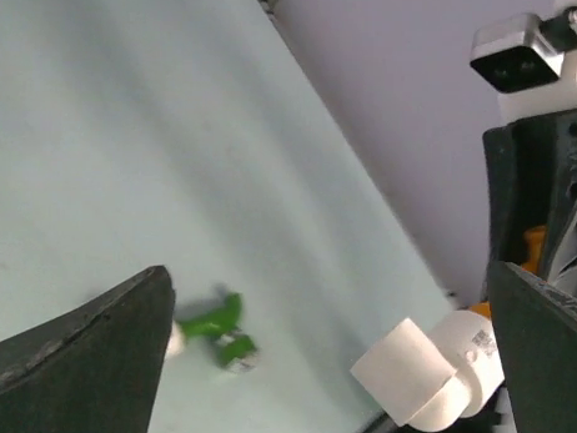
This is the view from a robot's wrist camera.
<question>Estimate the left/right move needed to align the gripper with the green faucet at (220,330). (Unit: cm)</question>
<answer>left 11.7</answer>
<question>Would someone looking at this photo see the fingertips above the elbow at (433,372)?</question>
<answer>yes</answer>
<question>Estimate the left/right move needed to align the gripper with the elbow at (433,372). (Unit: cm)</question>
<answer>right 4.0</answer>
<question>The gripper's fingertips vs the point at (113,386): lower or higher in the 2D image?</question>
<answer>higher</answer>
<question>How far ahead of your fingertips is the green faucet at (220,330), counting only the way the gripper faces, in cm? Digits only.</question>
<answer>17.8</answer>
